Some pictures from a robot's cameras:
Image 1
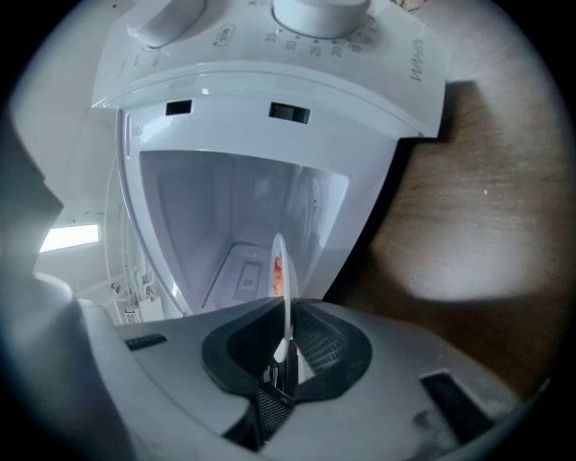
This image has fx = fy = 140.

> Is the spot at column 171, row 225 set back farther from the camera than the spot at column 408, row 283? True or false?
True.
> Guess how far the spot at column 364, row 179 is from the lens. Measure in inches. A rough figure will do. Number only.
3
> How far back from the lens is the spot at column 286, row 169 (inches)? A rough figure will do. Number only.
13
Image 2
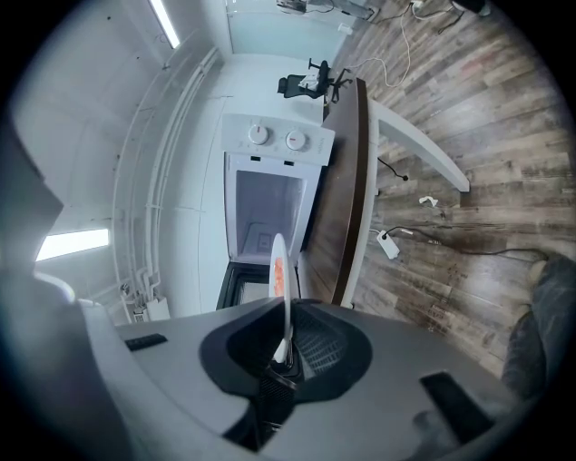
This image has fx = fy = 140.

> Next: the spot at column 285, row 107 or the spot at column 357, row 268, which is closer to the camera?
spot at column 357, row 268
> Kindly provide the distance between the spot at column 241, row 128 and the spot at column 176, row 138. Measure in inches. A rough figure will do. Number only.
108
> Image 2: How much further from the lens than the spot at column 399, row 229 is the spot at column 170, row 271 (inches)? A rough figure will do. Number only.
54
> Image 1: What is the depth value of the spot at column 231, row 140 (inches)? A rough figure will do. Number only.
3
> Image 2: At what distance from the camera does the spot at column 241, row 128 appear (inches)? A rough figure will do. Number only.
9
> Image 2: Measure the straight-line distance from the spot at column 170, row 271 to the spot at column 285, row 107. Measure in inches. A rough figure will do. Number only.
151
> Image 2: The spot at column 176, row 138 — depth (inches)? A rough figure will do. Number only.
67
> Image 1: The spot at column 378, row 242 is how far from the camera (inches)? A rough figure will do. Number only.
4
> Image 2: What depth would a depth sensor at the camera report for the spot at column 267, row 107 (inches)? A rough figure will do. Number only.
82
